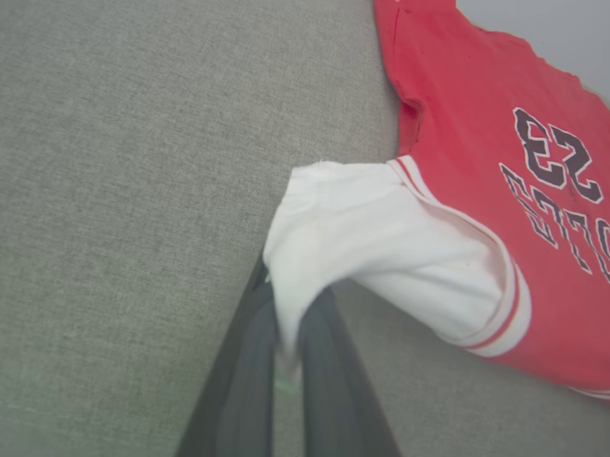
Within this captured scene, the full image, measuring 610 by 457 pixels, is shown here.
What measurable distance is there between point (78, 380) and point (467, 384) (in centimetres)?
18.8

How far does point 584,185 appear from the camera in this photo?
0.893 feet

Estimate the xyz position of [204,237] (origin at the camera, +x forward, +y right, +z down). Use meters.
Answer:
(0.151, -0.049, 0.004)

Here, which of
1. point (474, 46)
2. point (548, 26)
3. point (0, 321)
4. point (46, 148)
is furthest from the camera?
point (548, 26)

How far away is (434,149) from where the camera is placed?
22.1 centimetres

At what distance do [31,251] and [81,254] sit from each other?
0.02 m

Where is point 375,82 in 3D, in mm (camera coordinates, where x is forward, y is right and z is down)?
(234, 54, -111)

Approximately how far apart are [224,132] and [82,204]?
0.08 metres

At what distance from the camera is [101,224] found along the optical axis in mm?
140

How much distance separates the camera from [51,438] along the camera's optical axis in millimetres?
114

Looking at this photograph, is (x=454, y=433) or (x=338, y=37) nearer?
(x=454, y=433)

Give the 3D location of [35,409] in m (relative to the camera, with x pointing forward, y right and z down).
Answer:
(0.115, -0.103, 0.070)

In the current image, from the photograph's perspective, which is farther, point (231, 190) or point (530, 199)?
point (530, 199)

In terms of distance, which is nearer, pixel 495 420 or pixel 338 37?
pixel 495 420

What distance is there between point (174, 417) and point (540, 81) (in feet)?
1.47

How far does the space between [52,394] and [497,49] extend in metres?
0.46

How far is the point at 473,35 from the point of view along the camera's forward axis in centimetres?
32.4

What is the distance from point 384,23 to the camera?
10.59 inches

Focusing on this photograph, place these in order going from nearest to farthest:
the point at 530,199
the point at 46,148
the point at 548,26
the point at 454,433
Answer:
the point at 46,148 → the point at 454,433 → the point at 530,199 → the point at 548,26

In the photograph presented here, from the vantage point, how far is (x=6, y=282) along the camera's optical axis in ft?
0.40

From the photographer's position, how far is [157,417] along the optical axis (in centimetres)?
12.6

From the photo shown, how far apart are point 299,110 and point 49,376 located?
18.3 centimetres

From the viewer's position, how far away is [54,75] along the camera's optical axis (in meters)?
0.16
